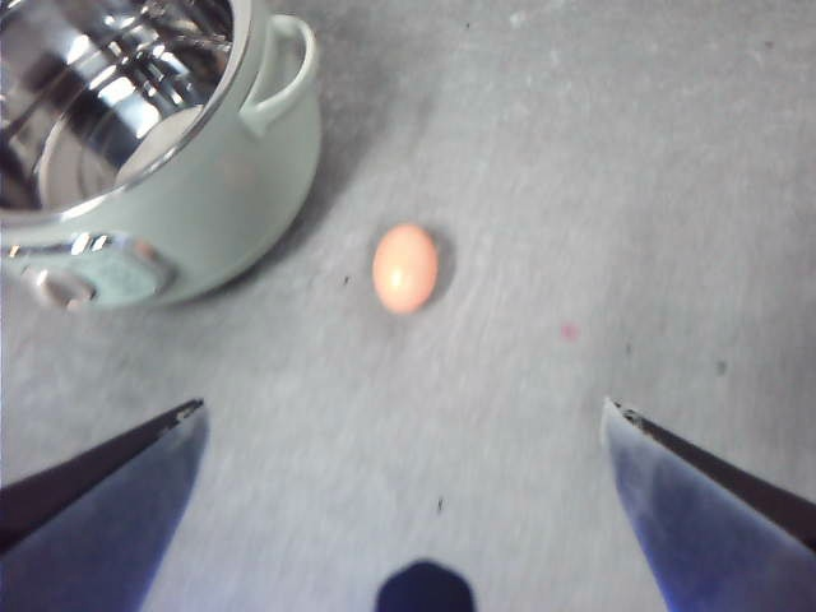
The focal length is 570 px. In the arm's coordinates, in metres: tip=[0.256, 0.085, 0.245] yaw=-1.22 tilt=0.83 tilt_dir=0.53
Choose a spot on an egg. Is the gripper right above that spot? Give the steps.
Egg: pixel (406, 268)
Spot straight below the gripper: (485, 511)
Error right in the picture ≈ -0.041 m
Error up in the picture ≈ 0.141 m
Picture right, in the arm's axes = (cos(yaw), sin(yaw)) = (cos(-1.22), sin(-1.22)) = (0.344, -0.939)
Picture up, in the arm's axes = (-sin(yaw), cos(yaw)) = (0.939, 0.344)
Move = error right × picture right + error up × picture up = -0.041 × (0.344, -0.939) + 0.141 × (0.939, 0.344) = (0.118, 0.087) m
Goal = tip + move = (0.256, 0.085) + (0.118, 0.087) = (0.374, 0.172) m
Distance to move = √(0.118² + 0.087²) = 0.147 m
Lined up (within 0.02 m)? 0.147 ≥ 0.02, so no
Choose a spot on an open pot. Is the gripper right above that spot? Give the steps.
Open pot: pixel (205, 191)
Spot straight below the gripper: (485, 511)
Error right in the picture ≈ -0.146 m
Error up in the picture ≈ 0.164 m
Picture right, in the arm's axes = (cos(yaw), sin(yaw)) = (cos(-1.22), sin(-1.22)) = (0.344, -0.939)
Picture up, in the arm's axes = (-sin(yaw), cos(yaw)) = (0.939, 0.344)
Move = error right × picture right + error up × picture up = -0.146 × (0.344, -0.939) + 0.164 × (0.939, 0.344) = (0.104, 0.194) m
Goal = tip + move = (0.256, 0.085) + (0.104, 0.194) = (0.360, 0.279) m
Distance to move = √(0.104² + 0.194²) = 0.220 m
Lined up (within 0.02 m)? 0.220 ≥ 0.02, so no
